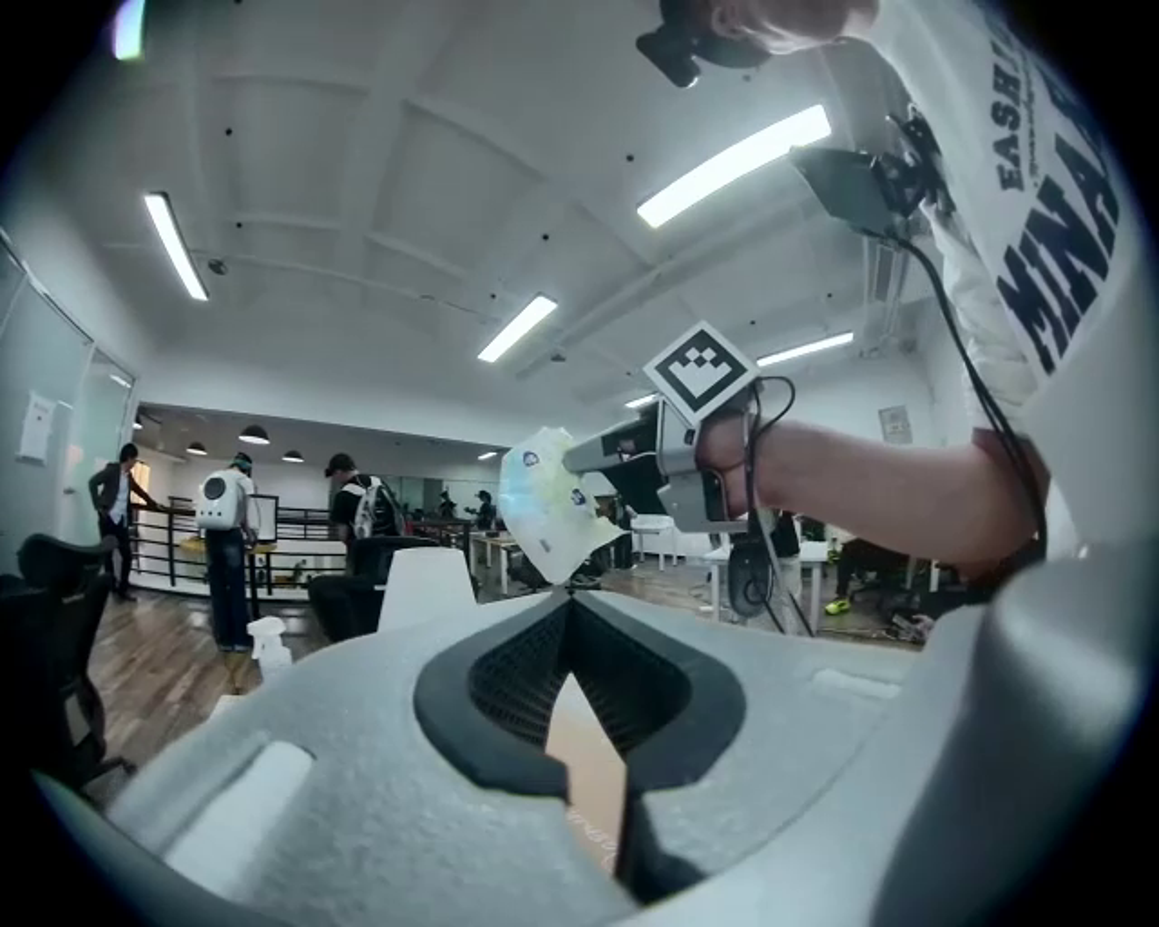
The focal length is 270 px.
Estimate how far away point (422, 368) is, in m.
3.534
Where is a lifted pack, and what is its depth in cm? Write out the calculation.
Location: (547, 509)
Endpoints: (519, 444), (582, 562)
Size in pixels = sqrt((582 - 519)**2 + (562 - 444)**2) = 134 px
Physical size ~ 13.6 cm
Depth = focal length * physical size / size in pixels = 270 * 13.6 / 134 = 27.4 cm
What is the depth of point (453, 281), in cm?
268.2
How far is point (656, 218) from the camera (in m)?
1.286
